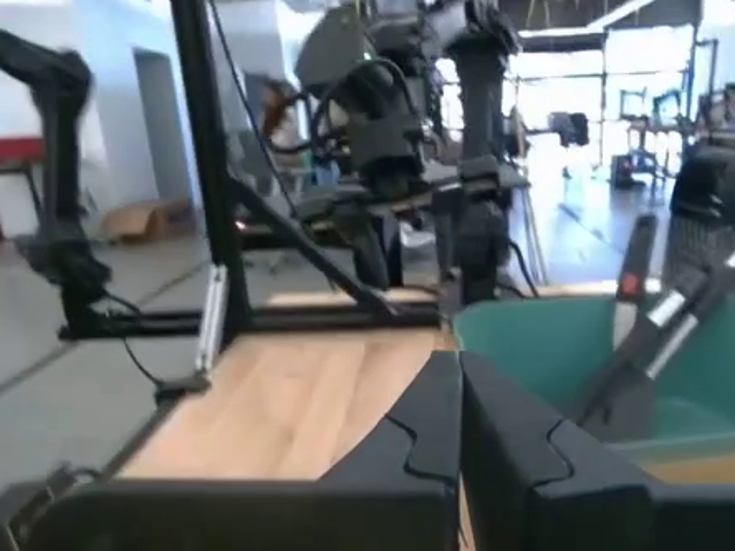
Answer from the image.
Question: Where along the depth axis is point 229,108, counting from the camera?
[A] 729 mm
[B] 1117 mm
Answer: A

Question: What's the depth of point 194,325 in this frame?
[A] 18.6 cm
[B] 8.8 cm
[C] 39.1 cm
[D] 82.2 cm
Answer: D

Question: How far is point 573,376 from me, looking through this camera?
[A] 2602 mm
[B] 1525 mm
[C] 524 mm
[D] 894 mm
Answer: C

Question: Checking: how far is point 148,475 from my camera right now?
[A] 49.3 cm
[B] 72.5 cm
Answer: A

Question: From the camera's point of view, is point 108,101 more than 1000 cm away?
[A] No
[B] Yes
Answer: A

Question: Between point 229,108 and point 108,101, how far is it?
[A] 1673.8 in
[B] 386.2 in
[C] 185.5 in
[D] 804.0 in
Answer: C

